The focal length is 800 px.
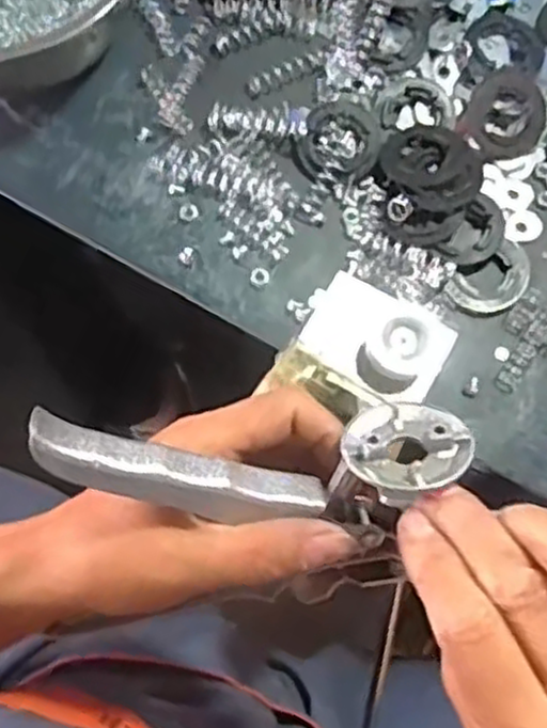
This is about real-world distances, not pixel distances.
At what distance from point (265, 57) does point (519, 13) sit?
15.9cm

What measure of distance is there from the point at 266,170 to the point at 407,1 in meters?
0.140

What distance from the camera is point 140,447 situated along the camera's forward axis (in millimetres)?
269

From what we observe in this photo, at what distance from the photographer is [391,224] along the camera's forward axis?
1.513ft

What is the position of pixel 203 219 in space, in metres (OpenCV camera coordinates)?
(-0.041, -0.083, 0.461)

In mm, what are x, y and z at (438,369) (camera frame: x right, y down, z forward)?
(89, 3, 442)

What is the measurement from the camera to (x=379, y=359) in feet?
1.411

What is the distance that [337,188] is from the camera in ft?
1.532

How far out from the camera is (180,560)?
0.274m

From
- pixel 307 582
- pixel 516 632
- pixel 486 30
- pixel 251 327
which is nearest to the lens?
pixel 516 632

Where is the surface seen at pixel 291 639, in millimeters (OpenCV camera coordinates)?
(11, 196, 570)

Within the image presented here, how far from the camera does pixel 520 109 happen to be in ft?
1.562

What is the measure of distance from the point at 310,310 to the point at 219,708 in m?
0.230

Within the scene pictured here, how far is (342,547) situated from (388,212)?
23.7 centimetres

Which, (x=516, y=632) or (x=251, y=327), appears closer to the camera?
(x=516, y=632)

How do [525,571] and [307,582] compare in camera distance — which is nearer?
[525,571]

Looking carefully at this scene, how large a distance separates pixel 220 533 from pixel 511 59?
35.2cm

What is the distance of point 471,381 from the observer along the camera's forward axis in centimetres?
44.2

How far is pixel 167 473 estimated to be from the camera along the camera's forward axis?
0.882ft

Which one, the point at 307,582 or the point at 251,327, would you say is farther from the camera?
the point at 251,327

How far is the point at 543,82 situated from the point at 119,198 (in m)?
0.262

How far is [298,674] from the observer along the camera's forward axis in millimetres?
550

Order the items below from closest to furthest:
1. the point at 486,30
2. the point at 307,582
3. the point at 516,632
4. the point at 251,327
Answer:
1. the point at 516,632
2. the point at 307,582
3. the point at 251,327
4. the point at 486,30
